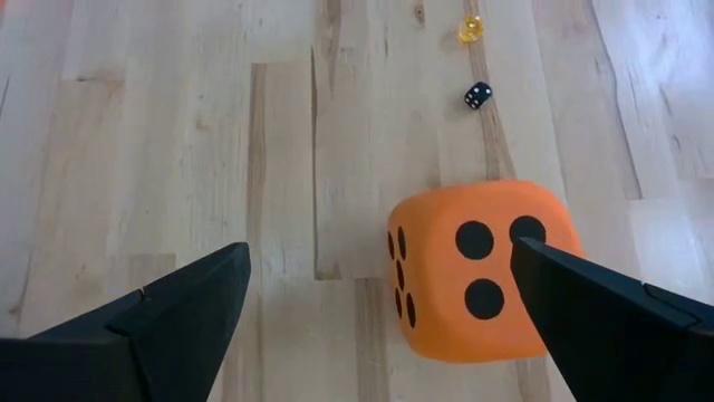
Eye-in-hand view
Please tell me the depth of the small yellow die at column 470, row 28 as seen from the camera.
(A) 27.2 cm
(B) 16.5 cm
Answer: A
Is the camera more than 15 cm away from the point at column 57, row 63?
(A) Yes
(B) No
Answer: A
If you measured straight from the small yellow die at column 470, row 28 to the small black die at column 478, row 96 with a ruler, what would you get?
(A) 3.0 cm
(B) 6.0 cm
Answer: B
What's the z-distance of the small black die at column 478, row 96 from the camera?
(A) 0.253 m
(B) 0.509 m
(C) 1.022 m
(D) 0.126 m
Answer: A
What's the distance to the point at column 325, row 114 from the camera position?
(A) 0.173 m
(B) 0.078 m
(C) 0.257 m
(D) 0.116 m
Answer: C
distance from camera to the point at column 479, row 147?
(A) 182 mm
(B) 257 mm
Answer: B
